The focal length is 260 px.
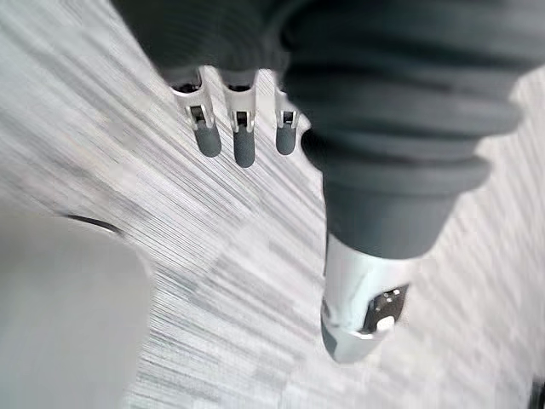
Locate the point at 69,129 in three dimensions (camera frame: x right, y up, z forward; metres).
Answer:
(-0.343, 0.130, 0.427)

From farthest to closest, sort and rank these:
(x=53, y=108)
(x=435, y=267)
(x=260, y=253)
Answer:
(x=435, y=267)
(x=260, y=253)
(x=53, y=108)

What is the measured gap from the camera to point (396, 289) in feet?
0.254

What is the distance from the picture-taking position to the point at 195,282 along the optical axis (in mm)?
536

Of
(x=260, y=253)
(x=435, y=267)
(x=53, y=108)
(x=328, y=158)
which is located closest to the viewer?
(x=328, y=158)

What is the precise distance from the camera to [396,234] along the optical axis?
71mm

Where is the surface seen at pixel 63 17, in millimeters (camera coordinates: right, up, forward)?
(-348, 312, 417)

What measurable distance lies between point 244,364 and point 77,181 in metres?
0.506

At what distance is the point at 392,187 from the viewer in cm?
6.2

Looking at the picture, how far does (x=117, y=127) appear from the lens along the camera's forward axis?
46.1 centimetres

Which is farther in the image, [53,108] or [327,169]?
[53,108]

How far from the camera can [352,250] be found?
7.8cm

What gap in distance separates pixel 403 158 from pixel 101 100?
0.542m

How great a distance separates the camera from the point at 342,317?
8.3cm

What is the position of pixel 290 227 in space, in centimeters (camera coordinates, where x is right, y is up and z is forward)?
(3.3, -4.6, 65.2)

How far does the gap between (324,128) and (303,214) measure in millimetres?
614

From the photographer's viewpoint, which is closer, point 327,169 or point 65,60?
point 327,169

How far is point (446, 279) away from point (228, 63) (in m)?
1.246

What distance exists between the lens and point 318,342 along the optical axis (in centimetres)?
71.7

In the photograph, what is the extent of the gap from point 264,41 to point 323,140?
0.094 ft

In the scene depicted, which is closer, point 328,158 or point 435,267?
point 328,158

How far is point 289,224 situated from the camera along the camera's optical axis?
0.650m

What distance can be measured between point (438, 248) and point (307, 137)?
1.145 meters
